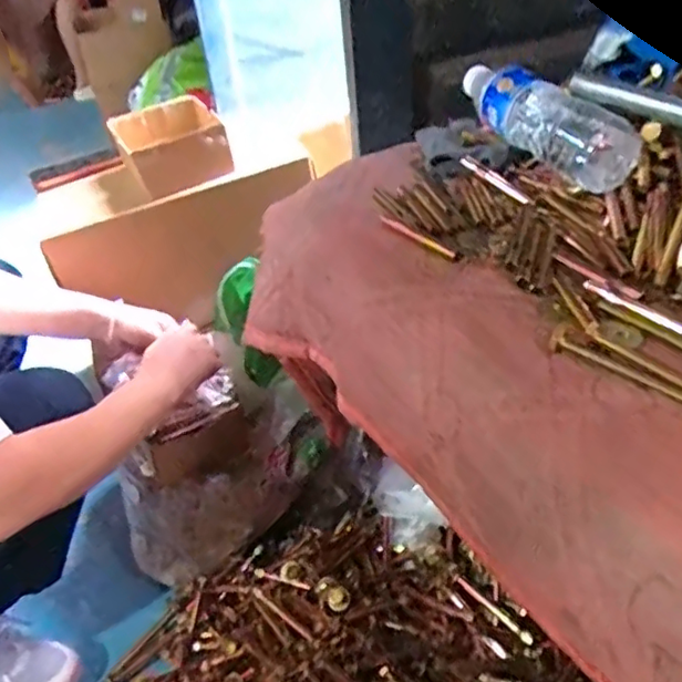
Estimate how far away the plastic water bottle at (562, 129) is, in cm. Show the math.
Opposite edges: (465, 73), (632, 171)
True span: about 18.9 cm
Apparent span = sqrt((632 - 465)^2 + (171 - 73)^2) = 194 px
Focal length: about 670 px
Depth = focal length * true span / apparent span = 670 * 18.9 / 194 = 65.3 cm
